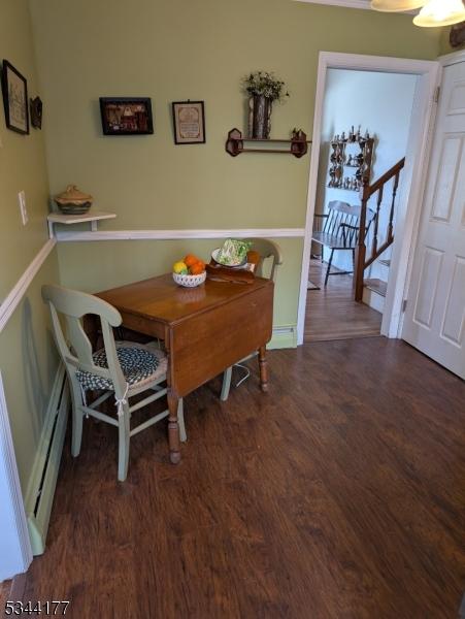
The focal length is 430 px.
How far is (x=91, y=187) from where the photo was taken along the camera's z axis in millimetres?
2688

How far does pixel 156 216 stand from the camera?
284 cm

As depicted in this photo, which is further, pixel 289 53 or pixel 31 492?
pixel 289 53

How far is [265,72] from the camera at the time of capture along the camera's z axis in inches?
108

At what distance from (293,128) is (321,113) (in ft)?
0.71

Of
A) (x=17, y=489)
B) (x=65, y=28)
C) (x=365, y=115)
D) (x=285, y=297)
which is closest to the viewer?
(x=17, y=489)

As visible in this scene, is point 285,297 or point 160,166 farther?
point 285,297

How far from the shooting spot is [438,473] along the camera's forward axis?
2.02 meters

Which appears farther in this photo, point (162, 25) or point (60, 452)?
point (162, 25)

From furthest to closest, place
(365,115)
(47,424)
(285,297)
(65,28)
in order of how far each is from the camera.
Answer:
(365,115) > (285,297) > (65,28) > (47,424)

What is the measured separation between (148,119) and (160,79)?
241 millimetres

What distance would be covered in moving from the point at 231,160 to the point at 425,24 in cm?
146

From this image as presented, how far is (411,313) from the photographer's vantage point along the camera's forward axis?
338 centimetres

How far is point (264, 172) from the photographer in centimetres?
294

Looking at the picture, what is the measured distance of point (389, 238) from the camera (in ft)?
14.8

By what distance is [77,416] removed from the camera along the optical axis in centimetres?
201

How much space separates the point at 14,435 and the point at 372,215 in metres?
4.36

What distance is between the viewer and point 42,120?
8.18 ft

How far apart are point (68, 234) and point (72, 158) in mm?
460

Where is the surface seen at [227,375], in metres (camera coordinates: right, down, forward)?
(-0.03, 0.38, 2.54)

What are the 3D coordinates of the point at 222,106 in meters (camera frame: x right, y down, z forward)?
(-0.07, -1.28, 2.75)

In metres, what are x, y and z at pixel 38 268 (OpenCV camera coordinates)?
(-0.93, -0.19, 2.07)

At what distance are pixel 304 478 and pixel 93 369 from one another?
106cm
